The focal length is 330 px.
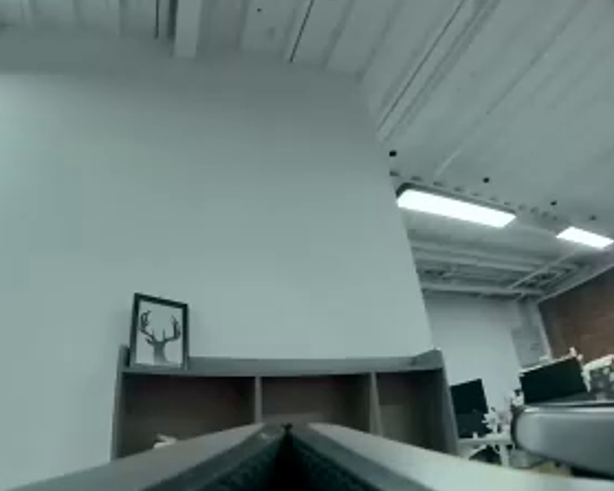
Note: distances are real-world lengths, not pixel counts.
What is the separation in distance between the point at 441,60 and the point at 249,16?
1119 millimetres

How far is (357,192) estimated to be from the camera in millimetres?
1362

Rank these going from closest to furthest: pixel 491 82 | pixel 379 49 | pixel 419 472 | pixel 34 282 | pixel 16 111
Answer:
pixel 419 472
pixel 34 282
pixel 16 111
pixel 379 49
pixel 491 82

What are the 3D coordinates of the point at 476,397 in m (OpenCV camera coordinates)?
(1.774, 1.553, 3.091)

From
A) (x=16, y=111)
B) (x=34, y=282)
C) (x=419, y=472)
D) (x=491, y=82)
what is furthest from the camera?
(x=491, y=82)

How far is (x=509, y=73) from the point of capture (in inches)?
72.59

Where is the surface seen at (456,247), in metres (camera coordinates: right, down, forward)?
(1.788, 0.021, 3.827)

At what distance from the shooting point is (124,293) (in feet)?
2.729

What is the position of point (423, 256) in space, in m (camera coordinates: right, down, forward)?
(1.351, 0.123, 3.766)

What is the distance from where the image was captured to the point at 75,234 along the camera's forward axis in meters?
0.860

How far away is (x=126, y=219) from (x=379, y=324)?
885 millimetres

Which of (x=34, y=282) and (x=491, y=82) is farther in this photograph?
(x=491, y=82)

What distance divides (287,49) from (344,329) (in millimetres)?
1496

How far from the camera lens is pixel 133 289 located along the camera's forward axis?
2.779 ft

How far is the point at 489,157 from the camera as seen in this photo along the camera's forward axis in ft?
8.261

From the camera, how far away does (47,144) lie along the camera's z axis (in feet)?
3.169

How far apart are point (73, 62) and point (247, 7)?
879 mm

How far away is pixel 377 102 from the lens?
2015mm

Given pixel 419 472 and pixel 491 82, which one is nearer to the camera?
pixel 419 472

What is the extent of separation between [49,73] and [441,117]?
7.510 feet

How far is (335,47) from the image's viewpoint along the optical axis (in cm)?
167.9

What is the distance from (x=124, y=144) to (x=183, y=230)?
43.6 centimetres

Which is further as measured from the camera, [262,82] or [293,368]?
[262,82]
